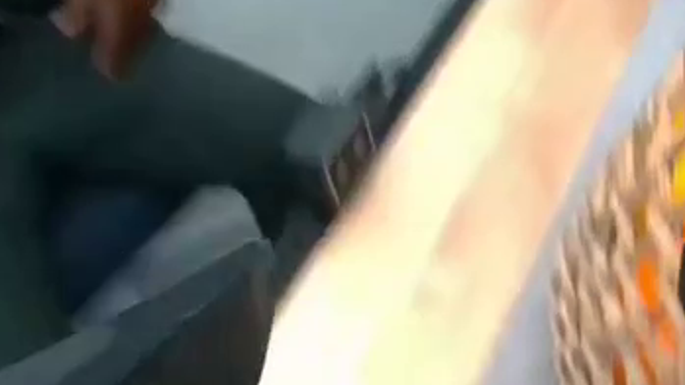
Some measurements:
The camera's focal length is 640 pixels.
Operator: Could you check if pixel <309, 134> is closer to the camera than 200 millimetres?
a) No
b) Yes
Robot: a)
Operator: Say whether the person located at <0, 32> is located less than 200 millimetres from the camera that shot this.
a) Yes
b) No
Robot: b)
Operator: the depth at pixel <240, 295>?
a) 52 millimetres
b) 163 millimetres
c) 289 millimetres
d) 92 millimetres
Robot: d)
Operator: I'd like to know which is nearer the camera: pixel <444, 83> or pixel <501, 364>.
a) pixel <444, 83>
b) pixel <501, 364>
Robot: b)
Operator: Which is farther away in this picture, pixel <81, 242> or pixel <485, 85>?
a) pixel <81, 242>
b) pixel <485, 85>
Robot: a)
Operator: What distance separates pixel <528, 101> from the camera?
a) 832 millimetres
b) 1785 millimetres
c) 181 millimetres
d) 388 millimetres
Robot: d)
